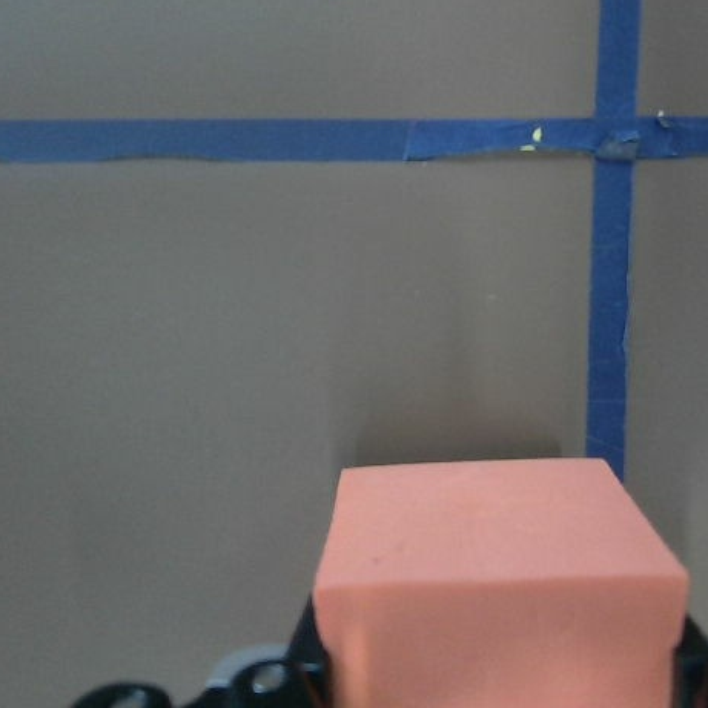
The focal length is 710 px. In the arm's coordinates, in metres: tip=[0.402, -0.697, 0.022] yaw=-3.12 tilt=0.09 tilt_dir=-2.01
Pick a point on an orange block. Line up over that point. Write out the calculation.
Orange block: pixel (510, 584)
Going straight down, the gripper lands at: (483, 598)
Error right in the picture ≈ 0.000 m
Error up in the picture ≈ 0.018 m
Picture right, in the arm's axes = (cos(yaw), sin(yaw)) = (cos(-3.12), sin(-3.12)) = (-1.000, -0.022)
Picture up, in the arm's axes = (-sin(yaw), cos(yaw)) = (0.022, -1.000)
Move = error right × picture right + error up × picture up = 0.000 × (-1.000, -0.022) + 0.018 × (0.022, -1.000) = (0.000, -0.018) m
Target = tip + move = (0.402, -0.697) + (0.000, -0.018) = (0.402, -0.715) m
Distance to move = √(0.000² + (-0.018)²) = 0.018 m
Already lined up (within 0.02 m)? 0.018 < 0.02, so yes
